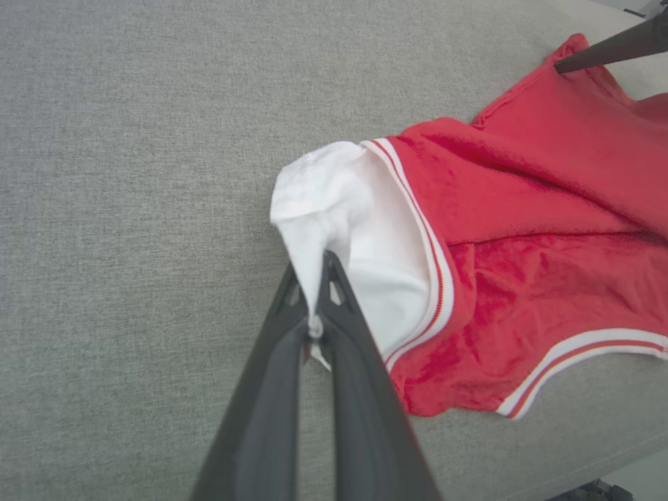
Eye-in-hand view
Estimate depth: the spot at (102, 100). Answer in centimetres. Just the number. 15.7
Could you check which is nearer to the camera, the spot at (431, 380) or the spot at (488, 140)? spot at (431, 380)
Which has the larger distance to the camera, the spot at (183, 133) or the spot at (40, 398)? spot at (183, 133)
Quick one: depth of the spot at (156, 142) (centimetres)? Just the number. 15.9
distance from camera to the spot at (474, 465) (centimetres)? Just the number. 17.0
